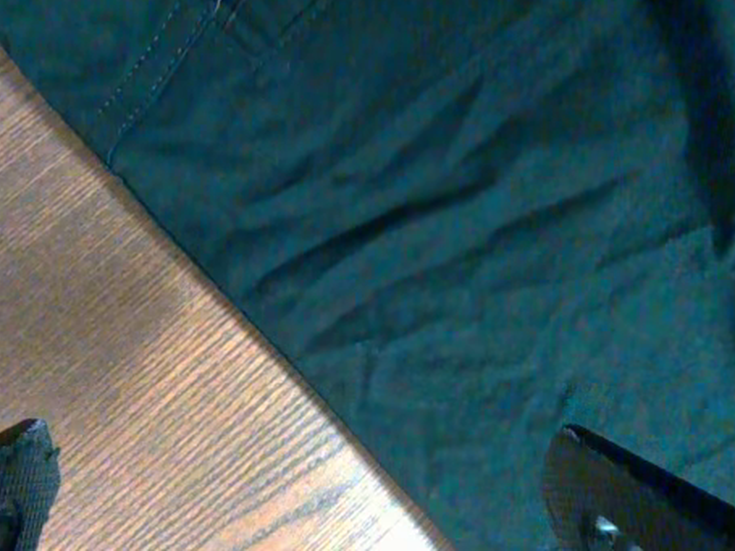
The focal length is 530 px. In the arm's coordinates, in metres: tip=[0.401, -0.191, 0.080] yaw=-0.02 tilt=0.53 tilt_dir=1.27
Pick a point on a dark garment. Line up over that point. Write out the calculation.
Dark garment: at (512, 212)
Spot straight below the gripper: (259, 377)
Offset right in the image ≈ 0.101 m
Offset up in the image ≈ 0.061 m
Image right, in the arm's axes = (cos(yaw), sin(yaw)) = (cos(-0.02), sin(-0.02)) = (1.000, -0.020)
Image up, in the arm's axes = (-sin(yaw), cos(yaw)) = (0.020, 1.000)
Move = offset right × image right + offset up × image up = 0.101 × (1.000, -0.020) + 0.061 × (0.020, 1.000) = (0.102, 0.059) m
New position = tip + move = (0.401, -0.191) + (0.102, 0.059) = (0.503, -0.132) m
Length of the move = √(0.102² + 0.059²) = 0.118 m
Already lined up (within 0.02 m)? 0.118 ≥ 0.02, so no
